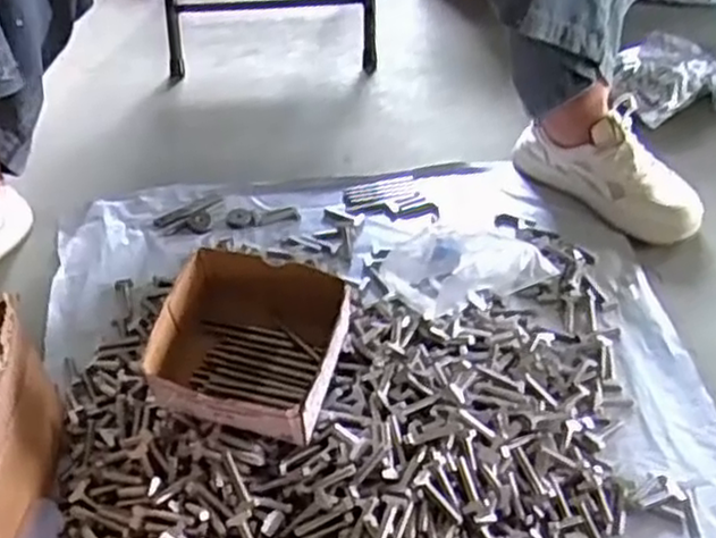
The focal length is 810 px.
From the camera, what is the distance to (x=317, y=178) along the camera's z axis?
113.2 centimetres

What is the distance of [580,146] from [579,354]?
0.275m

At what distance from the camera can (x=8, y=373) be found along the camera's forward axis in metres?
0.667

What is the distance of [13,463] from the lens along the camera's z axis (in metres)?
0.662

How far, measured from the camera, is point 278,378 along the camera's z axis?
722mm

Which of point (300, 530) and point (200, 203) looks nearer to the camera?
point (300, 530)

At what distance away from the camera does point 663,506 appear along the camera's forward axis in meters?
0.782

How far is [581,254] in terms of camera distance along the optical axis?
1.010m

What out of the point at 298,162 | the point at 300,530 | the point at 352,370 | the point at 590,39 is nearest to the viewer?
the point at 300,530

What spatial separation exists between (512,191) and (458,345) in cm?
33.1

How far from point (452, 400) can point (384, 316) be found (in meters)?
0.157

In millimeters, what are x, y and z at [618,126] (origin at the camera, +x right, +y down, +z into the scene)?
(319, -174, 1012)

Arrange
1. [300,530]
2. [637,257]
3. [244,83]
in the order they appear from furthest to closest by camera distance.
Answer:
1. [244,83]
2. [637,257]
3. [300,530]

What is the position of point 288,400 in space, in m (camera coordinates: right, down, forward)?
(-0.060, 0.113, 0.691)

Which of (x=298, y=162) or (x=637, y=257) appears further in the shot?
(x=298, y=162)

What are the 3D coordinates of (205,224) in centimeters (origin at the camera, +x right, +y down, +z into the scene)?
(-19.7, -5.8, 104.5)

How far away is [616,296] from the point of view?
981mm

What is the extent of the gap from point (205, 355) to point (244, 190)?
0.390m

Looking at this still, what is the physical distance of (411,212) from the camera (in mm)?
1078

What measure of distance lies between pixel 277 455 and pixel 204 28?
0.899 m

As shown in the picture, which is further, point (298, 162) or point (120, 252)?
point (298, 162)

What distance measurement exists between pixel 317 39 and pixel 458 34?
24.7 centimetres

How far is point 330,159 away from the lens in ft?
3.765
